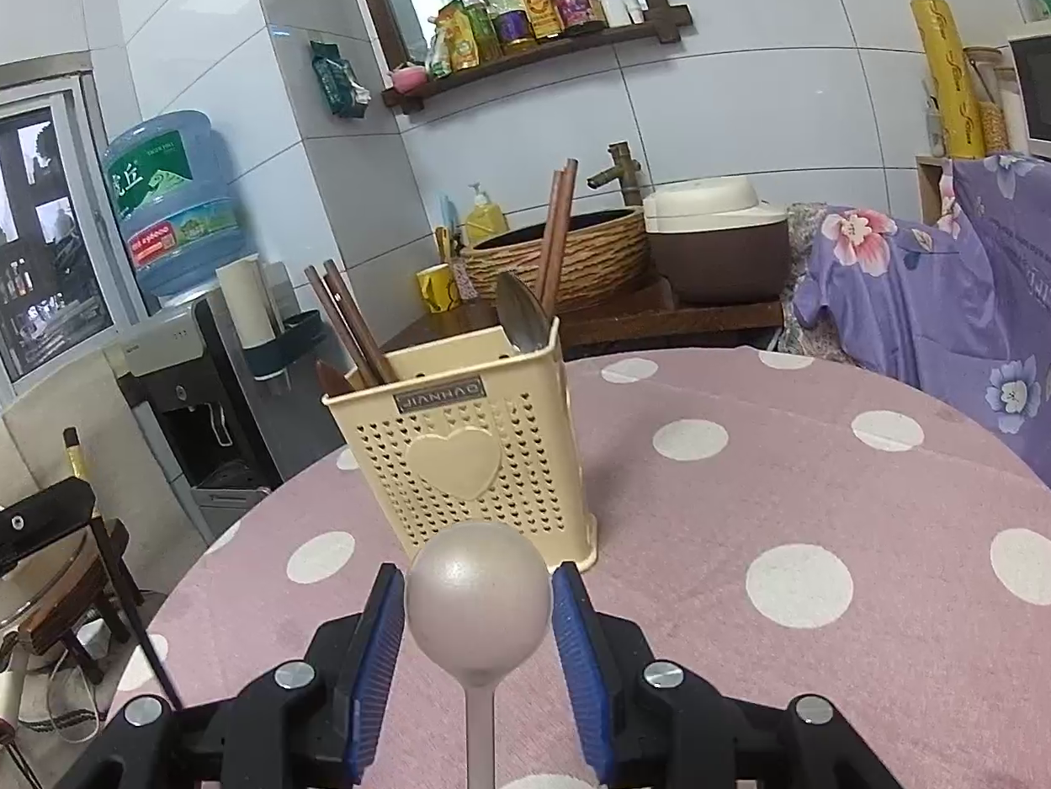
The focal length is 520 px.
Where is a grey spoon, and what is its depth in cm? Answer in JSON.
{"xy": [480, 618], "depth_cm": 11.6}
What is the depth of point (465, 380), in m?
0.28
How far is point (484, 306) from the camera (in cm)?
112.5
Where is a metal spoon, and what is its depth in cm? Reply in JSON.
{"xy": [526, 319], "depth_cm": 30.0}
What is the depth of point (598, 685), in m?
0.08
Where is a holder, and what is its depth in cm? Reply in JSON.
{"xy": [471, 475], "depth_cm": 31.1}
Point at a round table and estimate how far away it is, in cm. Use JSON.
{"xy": [858, 576], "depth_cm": 24.2}
